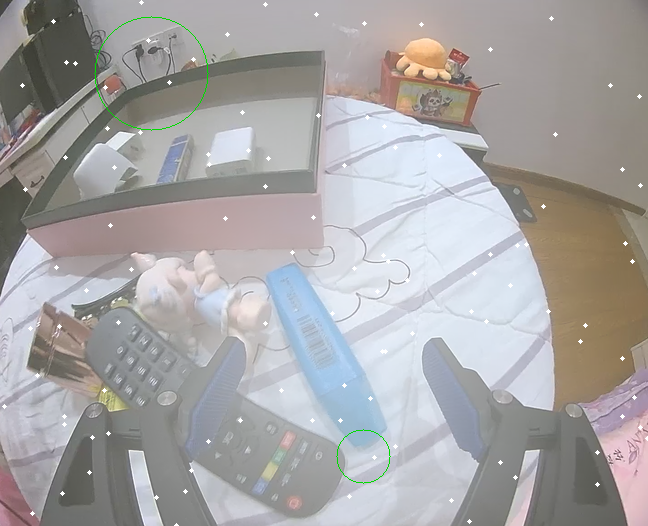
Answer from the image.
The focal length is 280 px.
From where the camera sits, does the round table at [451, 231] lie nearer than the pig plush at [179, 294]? No.
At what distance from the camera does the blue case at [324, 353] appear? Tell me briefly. The camera is 5.0 inches from the blue case at [324, 353].
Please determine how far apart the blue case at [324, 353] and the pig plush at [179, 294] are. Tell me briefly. Roughly 3.0 inches in a straight line.
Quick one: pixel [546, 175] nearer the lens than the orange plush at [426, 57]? No.
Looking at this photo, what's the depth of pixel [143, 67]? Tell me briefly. Somewhere near 30.5 inches.
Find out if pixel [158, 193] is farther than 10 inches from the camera No.
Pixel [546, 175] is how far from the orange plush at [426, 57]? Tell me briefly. That's roughly 44.6 inches.
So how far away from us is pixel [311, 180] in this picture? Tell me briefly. Roughly 5.2 inches.
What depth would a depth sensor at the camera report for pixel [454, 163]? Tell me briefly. Estimated at 8.5 inches.
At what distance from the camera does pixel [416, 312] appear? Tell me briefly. That's 5.8 inches.
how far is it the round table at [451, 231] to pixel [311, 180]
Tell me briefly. About 4.1 inches, straight-line.
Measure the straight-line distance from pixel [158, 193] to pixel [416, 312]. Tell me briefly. Roughly 6.3 inches.
